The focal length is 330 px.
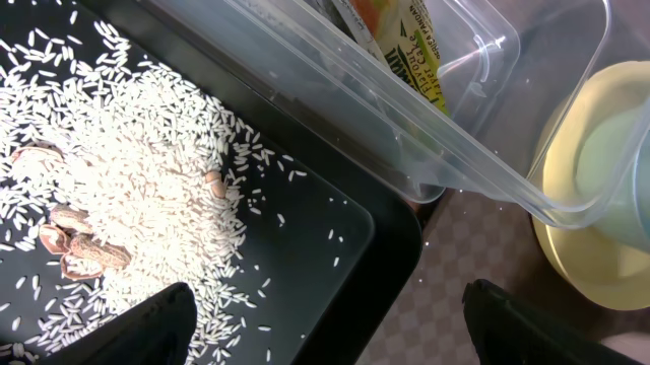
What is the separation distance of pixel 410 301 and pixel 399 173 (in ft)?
0.283

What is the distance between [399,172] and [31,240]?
200mm

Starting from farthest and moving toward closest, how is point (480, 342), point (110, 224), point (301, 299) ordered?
point (301, 299)
point (110, 224)
point (480, 342)

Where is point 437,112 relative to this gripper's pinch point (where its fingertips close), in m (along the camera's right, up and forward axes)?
(0.035, 0.056, 0.008)

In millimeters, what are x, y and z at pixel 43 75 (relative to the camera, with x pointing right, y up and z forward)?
(-140, 53, 161)

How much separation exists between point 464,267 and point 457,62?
0.141 m

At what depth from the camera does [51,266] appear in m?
0.165

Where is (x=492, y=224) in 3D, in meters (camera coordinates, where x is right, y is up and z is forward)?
(0.117, -0.030, 0.234)

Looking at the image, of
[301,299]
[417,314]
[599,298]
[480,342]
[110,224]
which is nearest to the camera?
[480,342]

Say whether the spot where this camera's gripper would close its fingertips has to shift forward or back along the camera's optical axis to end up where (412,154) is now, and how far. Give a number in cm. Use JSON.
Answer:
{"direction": "forward", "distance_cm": 8.4}

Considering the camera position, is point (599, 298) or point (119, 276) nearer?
point (119, 276)

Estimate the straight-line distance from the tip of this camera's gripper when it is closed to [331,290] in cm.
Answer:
11.4

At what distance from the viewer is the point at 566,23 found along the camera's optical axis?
0.798 feet

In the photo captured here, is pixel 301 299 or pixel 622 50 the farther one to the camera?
pixel 622 50

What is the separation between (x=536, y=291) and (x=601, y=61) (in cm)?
18.3

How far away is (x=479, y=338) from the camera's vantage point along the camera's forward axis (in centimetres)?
8.6

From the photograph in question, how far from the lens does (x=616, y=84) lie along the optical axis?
0.819ft

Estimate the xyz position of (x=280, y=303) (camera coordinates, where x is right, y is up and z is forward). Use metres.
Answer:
(-0.028, -0.072, 0.196)

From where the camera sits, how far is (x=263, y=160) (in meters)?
0.190

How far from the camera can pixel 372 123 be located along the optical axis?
178 millimetres

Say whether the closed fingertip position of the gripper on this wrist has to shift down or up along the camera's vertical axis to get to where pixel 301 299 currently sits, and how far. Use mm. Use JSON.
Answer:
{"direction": "down", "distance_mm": 37}

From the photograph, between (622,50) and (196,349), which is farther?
(622,50)

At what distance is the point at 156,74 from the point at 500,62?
0.711 feet

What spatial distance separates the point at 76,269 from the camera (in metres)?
0.165

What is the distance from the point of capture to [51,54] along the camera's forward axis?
161mm

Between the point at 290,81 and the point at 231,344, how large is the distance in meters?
0.152

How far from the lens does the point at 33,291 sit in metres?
0.163
